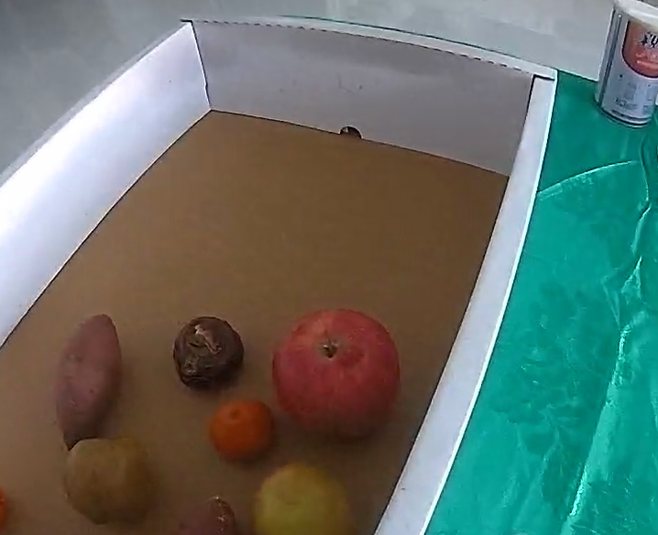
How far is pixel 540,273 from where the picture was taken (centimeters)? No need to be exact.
39 centimeters
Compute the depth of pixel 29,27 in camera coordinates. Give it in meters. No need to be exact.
2.25 meters
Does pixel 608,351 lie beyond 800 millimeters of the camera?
No
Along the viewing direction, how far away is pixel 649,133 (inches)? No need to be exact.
20 inches
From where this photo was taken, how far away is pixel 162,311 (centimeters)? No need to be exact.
37 centimeters
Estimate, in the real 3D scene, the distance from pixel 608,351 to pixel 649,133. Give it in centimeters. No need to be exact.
30 centimeters
